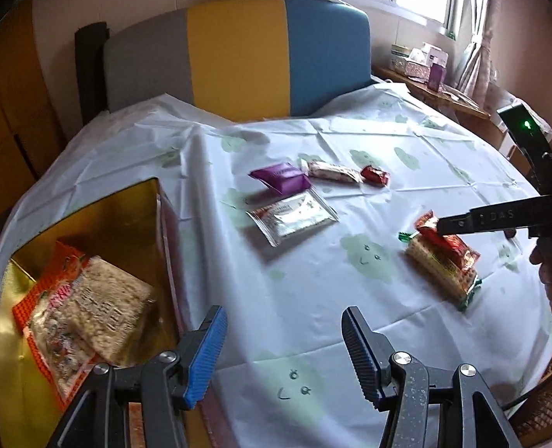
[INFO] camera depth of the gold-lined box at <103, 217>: 23.1 centimeters.
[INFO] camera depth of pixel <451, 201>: 29.9 centimeters.
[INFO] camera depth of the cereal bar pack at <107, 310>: 15.2 centimeters.
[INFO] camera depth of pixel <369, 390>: 6.2 centimeters.
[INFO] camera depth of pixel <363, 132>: 42.2 centimeters.
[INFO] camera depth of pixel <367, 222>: 26.1 centimeters.
